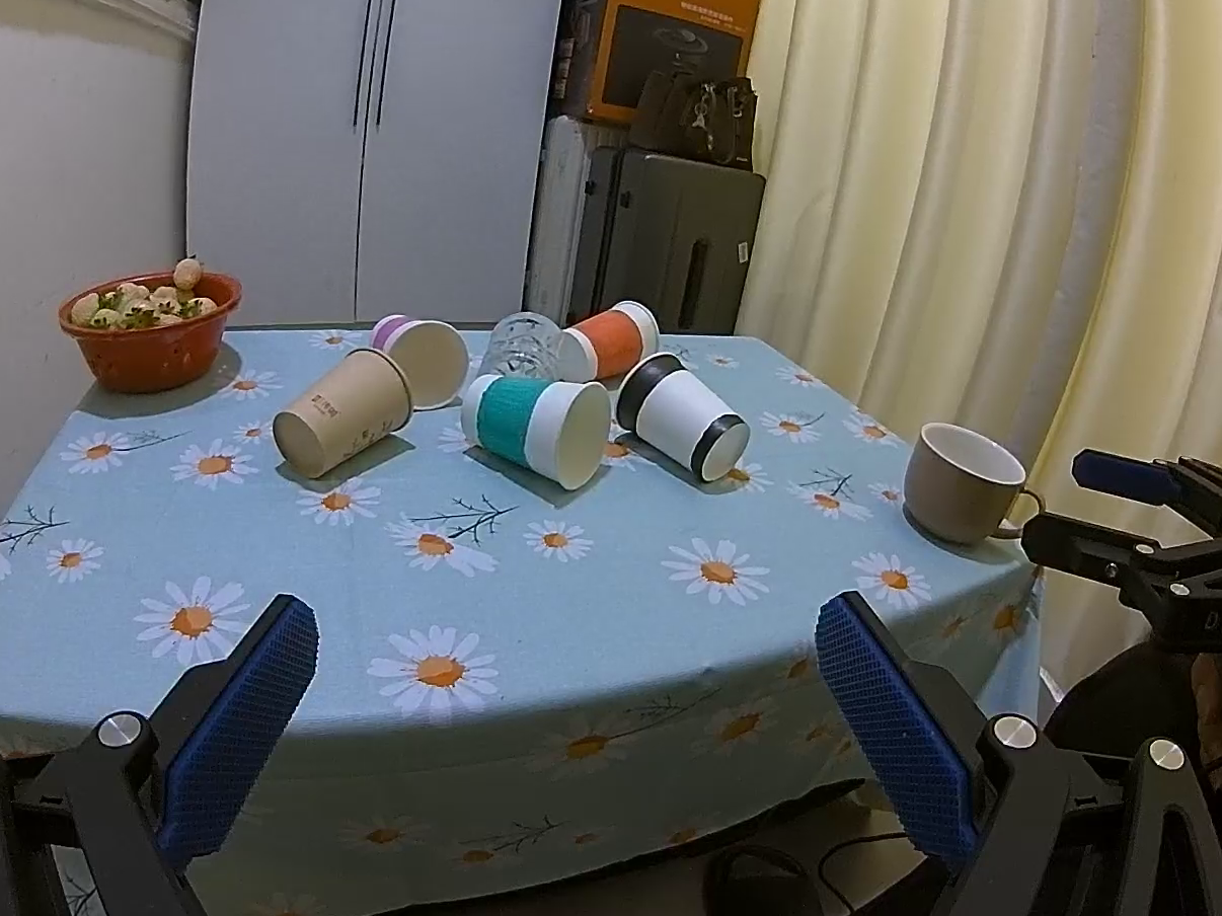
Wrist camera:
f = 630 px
the teal-banded cup located at (547, 428) how wide
=> 62 millimetres
Wider than 38 millimetres? I mean the brown paper cup located at (356, 404).
=> Yes.
Actual length of the teal-banded cup located at (547, 428), please.
=> Looks like 103 millimetres.
Could you tell me how far apart the brown paper cup located at (356, 404) and the teal-banded cup located at (547, 428) really are?
=> Roughly 131 millimetres in a straight line.
